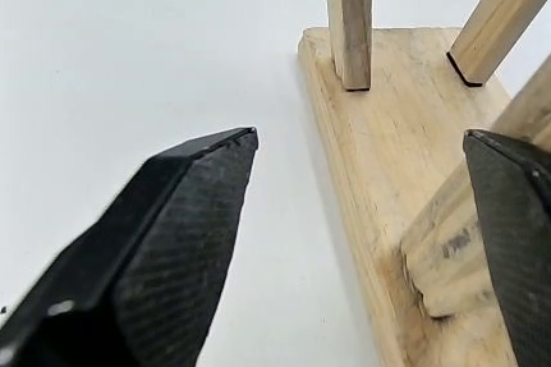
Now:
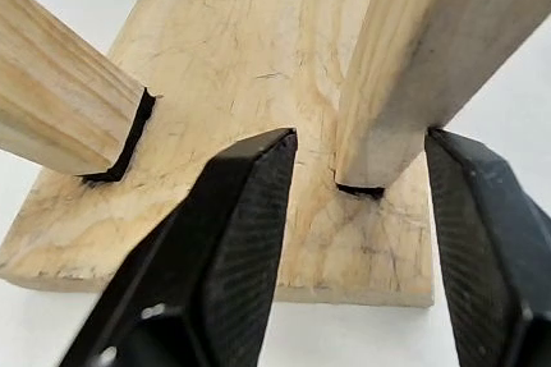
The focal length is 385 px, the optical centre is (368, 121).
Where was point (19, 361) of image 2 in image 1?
[65, 210]
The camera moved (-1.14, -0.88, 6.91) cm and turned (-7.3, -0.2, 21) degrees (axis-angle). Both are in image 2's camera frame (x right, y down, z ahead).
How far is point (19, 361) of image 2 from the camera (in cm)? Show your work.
Match in image 1: (65, 210)
Lens distortion: small
Corrected for the turn = (65, 210) rotated by (7.3, 0.2, -21) degrees = (120, 258)
Disparity in y = 258 - 361 = -103 px
Pixels from centre = 258 - 121 = 137 px
Depth = (focal length * move down - pixels from centre * move ahead) / disparity = (385 * (-0.88) - 137 * 6.91) / (-103) = (-338.8 - 946.67) / (-103) = -1285.47 / (-103) = 12.5 cm
